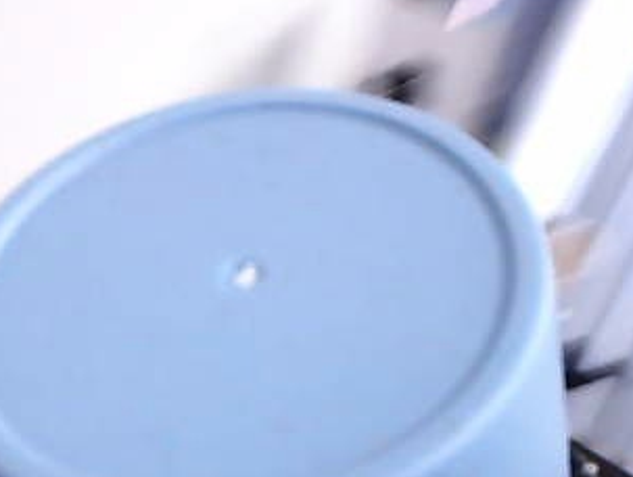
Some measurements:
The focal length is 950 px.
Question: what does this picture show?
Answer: a close-up of a light blue, round-ended object, maybe the bottom of an upturned cup, with a small whitish spot near the middle and a blurry background.

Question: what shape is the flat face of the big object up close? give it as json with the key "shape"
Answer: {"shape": "round"}

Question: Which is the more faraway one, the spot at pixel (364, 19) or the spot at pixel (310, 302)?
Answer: The spot at pixel (364, 19)

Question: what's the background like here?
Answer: it's a bright, blurry background with pale areas and a few dark bits on the right.

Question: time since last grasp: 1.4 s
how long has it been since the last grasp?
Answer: 1.4 s

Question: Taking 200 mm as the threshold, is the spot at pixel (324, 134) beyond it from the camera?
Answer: Nope

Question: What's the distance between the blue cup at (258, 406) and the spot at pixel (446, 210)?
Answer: 27 mm

